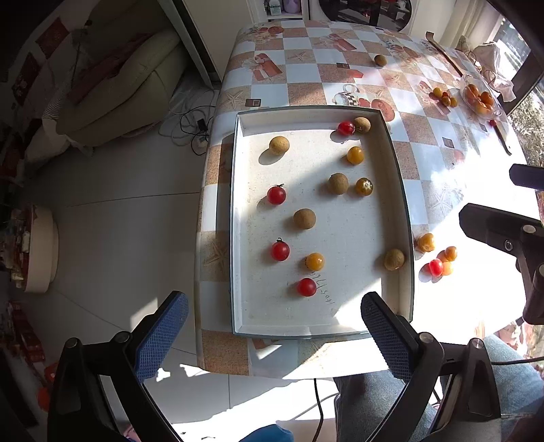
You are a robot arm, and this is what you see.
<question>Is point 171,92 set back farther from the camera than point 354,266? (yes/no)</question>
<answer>yes</answer>
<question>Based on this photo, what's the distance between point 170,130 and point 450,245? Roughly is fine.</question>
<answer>52 in</answer>
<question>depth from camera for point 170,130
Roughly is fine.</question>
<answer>40 in</answer>
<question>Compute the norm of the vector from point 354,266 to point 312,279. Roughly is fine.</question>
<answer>2 in</answer>
